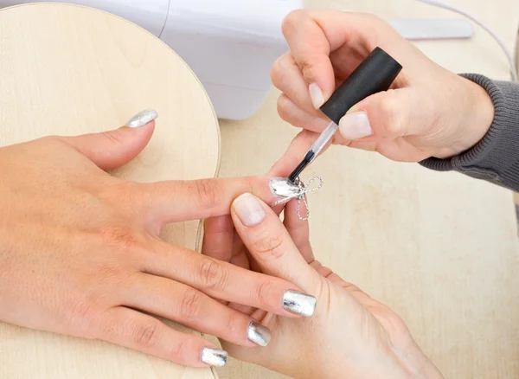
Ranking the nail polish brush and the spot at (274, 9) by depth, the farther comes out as the spot at (274, 9).
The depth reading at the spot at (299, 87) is 43 centimetres.
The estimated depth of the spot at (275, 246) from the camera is 38 centimetres.
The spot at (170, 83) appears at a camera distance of 41 centimetres.
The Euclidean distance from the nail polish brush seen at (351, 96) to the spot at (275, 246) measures 8 centimetres.
